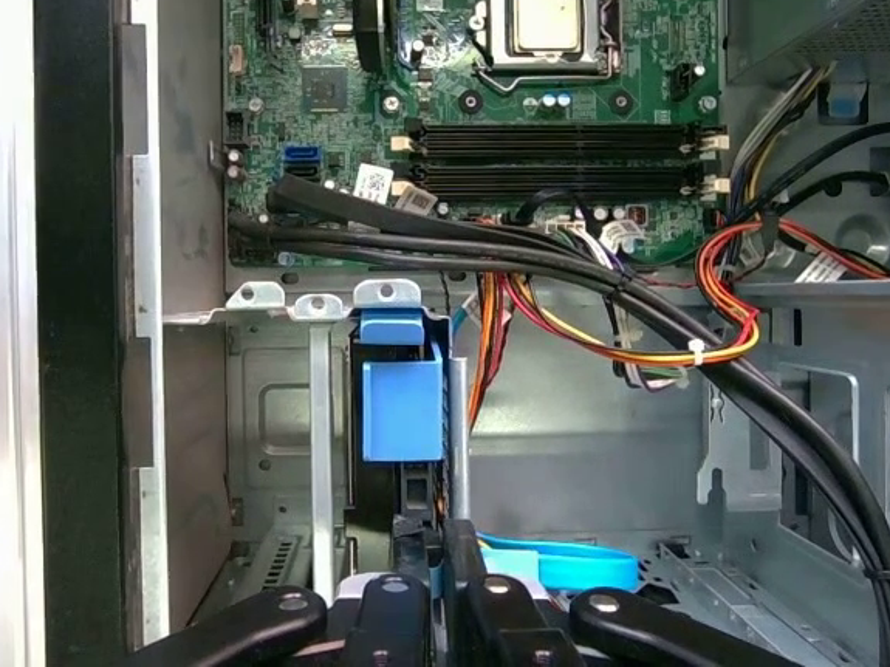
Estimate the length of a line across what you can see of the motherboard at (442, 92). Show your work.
Actual size: about 24.6 cm
Edge pixels: (225, 92), (718, 92)
Apparent size = 718 - 225 = 493 px
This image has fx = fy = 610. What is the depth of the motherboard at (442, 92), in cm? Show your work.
Depth = focal length * actual size / apparent size = 610 * 24.6 / 493 = 30.4 cm
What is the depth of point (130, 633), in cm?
14.6
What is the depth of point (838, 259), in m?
0.257
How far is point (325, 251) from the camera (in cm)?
23.5
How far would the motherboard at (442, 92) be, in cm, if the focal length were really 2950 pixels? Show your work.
Depth = focal length * actual size / apparent size = 2950 * 24.6 / 493 = 147.2 cm
